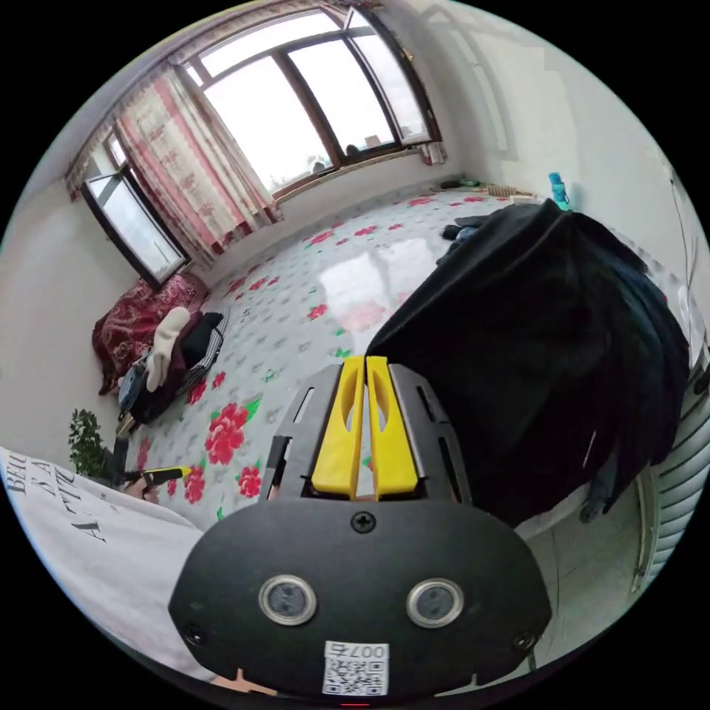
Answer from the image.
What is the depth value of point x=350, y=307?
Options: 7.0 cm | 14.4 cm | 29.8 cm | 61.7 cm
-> 61.7 cm
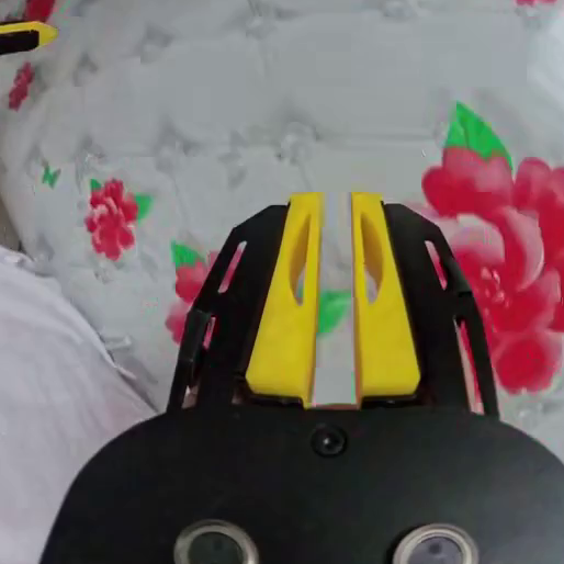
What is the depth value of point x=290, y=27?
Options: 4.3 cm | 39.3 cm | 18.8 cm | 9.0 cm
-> 18.8 cm
